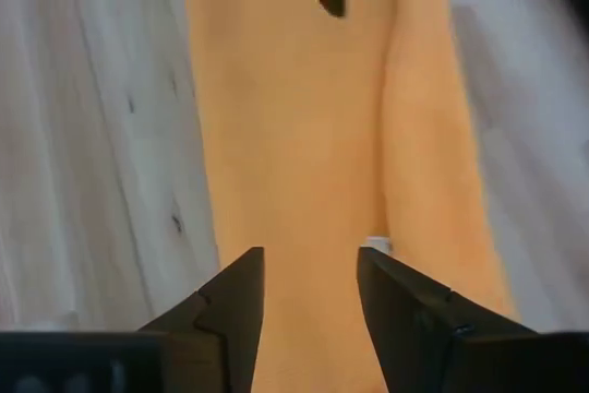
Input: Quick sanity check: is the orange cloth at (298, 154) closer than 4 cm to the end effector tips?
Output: nope
